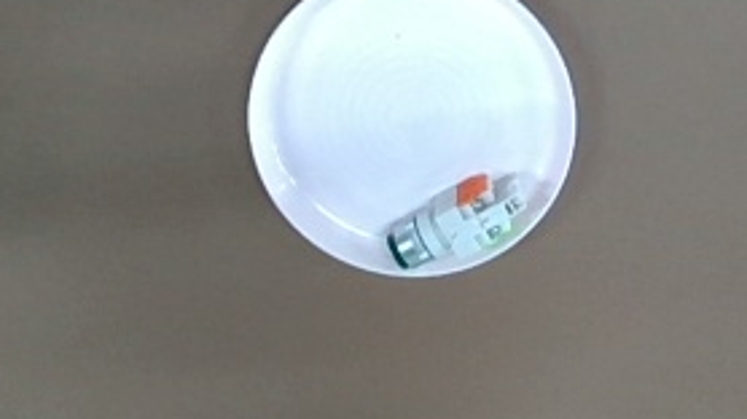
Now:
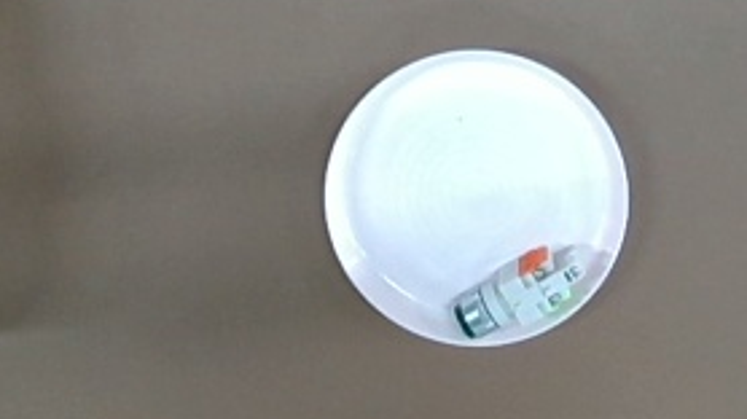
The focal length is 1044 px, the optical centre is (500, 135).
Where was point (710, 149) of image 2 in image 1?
[665, 75]
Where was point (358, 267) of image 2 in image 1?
[285, 193]
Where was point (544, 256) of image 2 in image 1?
[483, 185]
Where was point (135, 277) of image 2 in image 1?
[41, 196]
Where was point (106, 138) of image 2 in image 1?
[5, 44]
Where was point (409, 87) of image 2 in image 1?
[342, 0]
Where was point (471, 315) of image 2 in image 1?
[404, 245]
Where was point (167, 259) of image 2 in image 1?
[76, 176]
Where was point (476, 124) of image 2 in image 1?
[415, 42]
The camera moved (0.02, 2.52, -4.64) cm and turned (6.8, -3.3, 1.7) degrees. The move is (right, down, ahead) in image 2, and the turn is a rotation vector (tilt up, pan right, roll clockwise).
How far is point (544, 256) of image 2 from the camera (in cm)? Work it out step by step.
In image 1: (483, 185)
Lens distortion: small
Corrected for the turn = (483, 185) rotated by (-6.8, 3.3, -1.7) degrees = (547, 310)
Disparity in y = 310 - 256 = 54 px
Pixels from centre = 310 - 135 = 175 px
Depth = (focal length × move down - pixels from centre × move ahead) / disparity = (1044 × 2.52 - 175 × (-4.64)) / 54 = (2630.88 - (-812)) / 54 = 3442.88 / 54 = 63.8 cm
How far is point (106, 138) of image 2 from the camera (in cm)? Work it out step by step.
In image 1: (5, 44)
Lens distortion: small
Corrected for the turn = (5, 44) rotated by (-6.8, 3.3, -1.7) degrees = (77, 182)
Disparity in y = 182 - 138 = 44 px
Pixels from centre = 182 - 135 = 47 px
Depth = (focal length × move down - pixels from centre × move ahead) / disparity = (1044 × 2.52 - 47 × (-4.64)) / 44 = (2630.88 - (-218.08)) / 44 = 2848.96 / 44 = 64.7 cm
